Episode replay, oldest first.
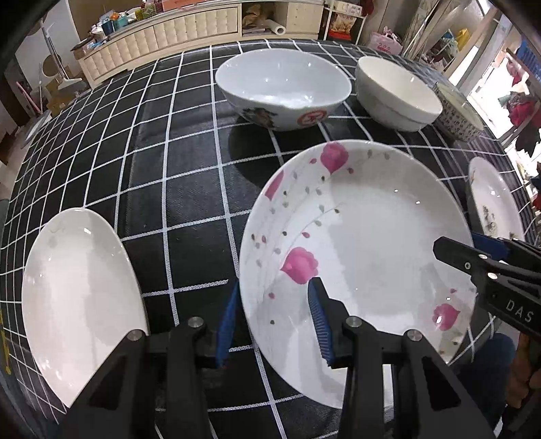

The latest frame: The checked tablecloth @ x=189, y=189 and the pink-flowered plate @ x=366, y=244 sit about 5.7 inches from each other.
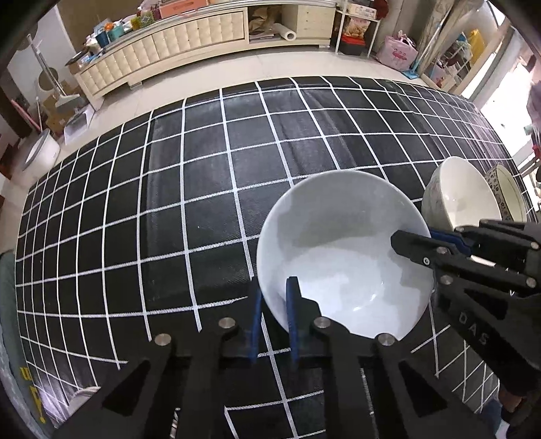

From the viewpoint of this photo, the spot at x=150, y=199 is 7.2 inches away.
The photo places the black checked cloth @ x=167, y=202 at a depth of 7.1 inches.
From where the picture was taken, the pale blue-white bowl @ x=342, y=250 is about 5.9 inches away.
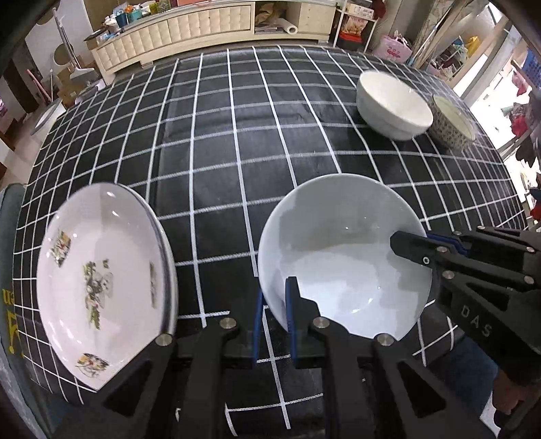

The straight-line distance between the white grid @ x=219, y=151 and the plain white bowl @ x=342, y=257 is 6.3 inches.
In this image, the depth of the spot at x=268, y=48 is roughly 12.4 inches.
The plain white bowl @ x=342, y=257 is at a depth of 5.9 inches.
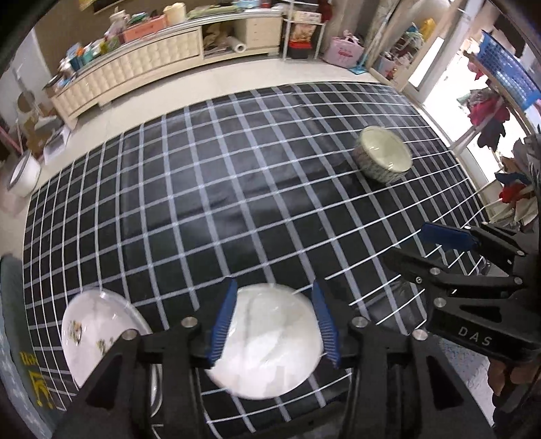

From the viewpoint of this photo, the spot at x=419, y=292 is 10.1 inches away.
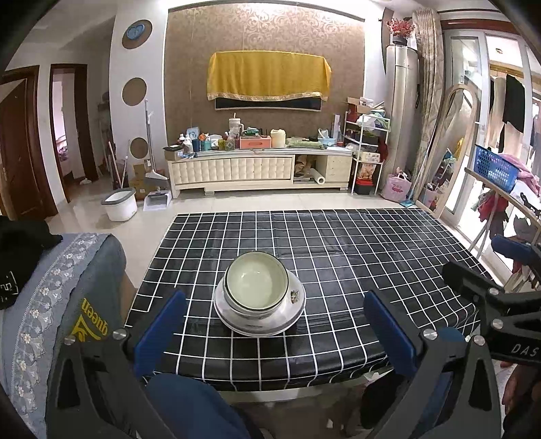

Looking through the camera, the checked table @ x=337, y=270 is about 20.3 inches away.
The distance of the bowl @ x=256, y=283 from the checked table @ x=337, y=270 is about 10.6 inches.
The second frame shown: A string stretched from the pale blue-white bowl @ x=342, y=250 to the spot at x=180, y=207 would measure 5.7 inches.
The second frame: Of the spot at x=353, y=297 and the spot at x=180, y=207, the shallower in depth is the spot at x=353, y=297.
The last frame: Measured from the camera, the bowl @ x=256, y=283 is 13.3 inches away.
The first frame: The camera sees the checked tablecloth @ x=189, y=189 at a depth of 6.2 inches.
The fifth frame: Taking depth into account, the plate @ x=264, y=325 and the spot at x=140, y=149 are 89.7 inches apart.
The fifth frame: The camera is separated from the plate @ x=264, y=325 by 12.8 inches.
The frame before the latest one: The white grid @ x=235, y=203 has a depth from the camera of 11.6 inches.
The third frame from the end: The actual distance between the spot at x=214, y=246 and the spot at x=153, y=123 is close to 7.6 inches.
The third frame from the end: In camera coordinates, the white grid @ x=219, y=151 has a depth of 8.3 inches.
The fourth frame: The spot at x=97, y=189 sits 11.3 inches from the camera.
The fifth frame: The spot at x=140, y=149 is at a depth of 72.9 inches.
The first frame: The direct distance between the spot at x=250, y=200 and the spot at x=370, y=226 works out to 3.7 inches.
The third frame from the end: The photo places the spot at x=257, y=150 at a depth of 8.4 inches.
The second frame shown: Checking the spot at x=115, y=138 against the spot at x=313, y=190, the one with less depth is the spot at x=313, y=190.
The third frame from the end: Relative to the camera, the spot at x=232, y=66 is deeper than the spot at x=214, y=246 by 4.2 inches.
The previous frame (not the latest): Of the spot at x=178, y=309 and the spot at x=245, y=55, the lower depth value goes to the spot at x=178, y=309.
